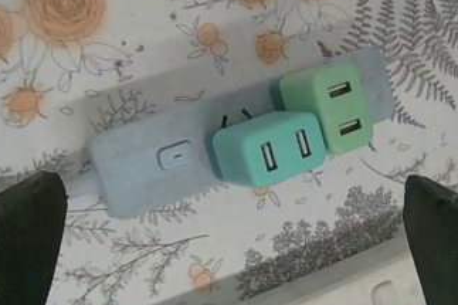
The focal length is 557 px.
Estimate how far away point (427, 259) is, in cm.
12.8
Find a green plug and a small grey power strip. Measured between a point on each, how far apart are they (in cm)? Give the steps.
Green plug: at (336, 104), depth ≈ 25.6 cm
Small grey power strip: at (151, 164), depth ≈ 26.8 cm
Offset across the image ≈ 9.2 cm
Depth offset = 26.8 - 25.6 = 1.2 cm
Distance = √(offset across the image² + depth offset²) = √(9.2² + 1.2²) = 9.3 cm
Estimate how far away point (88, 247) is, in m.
0.284
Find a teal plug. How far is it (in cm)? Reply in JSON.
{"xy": [267, 153], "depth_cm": 24.4}
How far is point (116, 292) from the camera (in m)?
0.289
